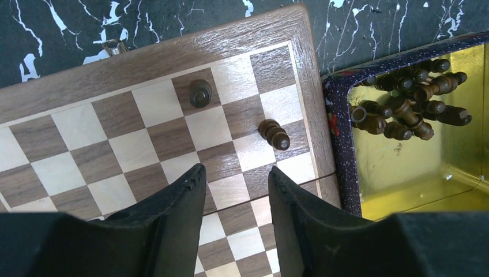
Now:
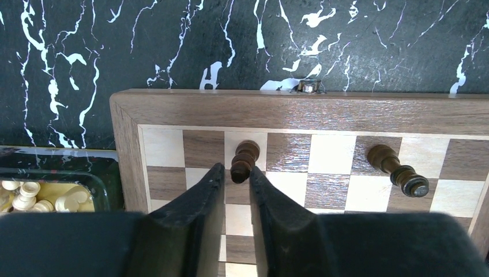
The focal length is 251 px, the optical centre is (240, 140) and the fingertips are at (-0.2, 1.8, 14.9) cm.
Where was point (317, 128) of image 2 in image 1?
[133, 84]
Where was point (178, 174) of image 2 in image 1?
[27, 172]
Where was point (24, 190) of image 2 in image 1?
out of view
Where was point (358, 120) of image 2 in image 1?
[166, 64]
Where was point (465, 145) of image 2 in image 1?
[263, 57]
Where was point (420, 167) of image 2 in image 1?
[238, 89]
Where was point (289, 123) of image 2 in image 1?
[104, 87]
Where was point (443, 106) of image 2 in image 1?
[229, 29]
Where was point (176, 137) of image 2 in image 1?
[6, 135]
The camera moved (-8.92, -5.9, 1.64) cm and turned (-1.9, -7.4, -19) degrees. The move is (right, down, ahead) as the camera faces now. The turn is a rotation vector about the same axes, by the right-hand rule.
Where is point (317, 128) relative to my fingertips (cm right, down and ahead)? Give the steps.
In image 1: (133, 84)
Lens distortion: small
Corrected for the turn = (133, 84) rotated by (1.9, 7.4, 19) degrees = (192, 52)
Shift in x = 192 - 317 = -125 px
Pixels from centre = 192 - 240 = -48 px
Depth = (focal length * move right - pixels from centre * move ahead) / shift = (251 * (-8.92) - (-48) * 1.64) / (-125) = (-2238.92 - (-78.72)) / (-125) = -2160.2 / (-125) = 17.3 cm
Right of the camera = (x - centre x) * depth / focal length = (317 - 240) * 17.3 / 251 = 5.3 cm
Down from the camera = (y - centre y) * depth / focal length = (128 - 140) * 17.3 / 251 = -0.8 cm
Offset = (right, down, depth) - fingertips = (5.3, -0.8, 17.3) - (-0.2, 1.8, 14.9) = (5.5, -2.6, 2.4) cm
Between the fingers? no
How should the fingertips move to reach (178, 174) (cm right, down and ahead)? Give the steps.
In image 1: (27, 172)
Lens distortion: small
Corrected for the turn = (27, 172) rotated by (1.9, 7.4, 19) degrees = (79, 102)
Shift in x = 79 - 178 = -99 px
Pixels from centre = 79 - 240 = -161 px
Depth = (focal length * move right - pixels from centre * move ahead) / shift = (251 * (-8.92) - (-161) * 1.64) / (-99) = (-2238.92 - (-264.04)) / (-99) = -1974.88 / (-99) = 19.9 cm
Right of the camera = (x - centre x) * depth / focal length = (178 - 240) * 19.9 / 251 = -4.9 cm
Down from the camera = (y - centre y) * depth / focal length = (174 - 140) * 19.9 / 251 = 2.7 cm
Offset = (right, down, depth) - fingertips = (-4.9, 2.7, 19.9) - (-0.2, 1.8, 14.9) = (-4.7, 0.9, 5.0) cm
Between the fingers? no
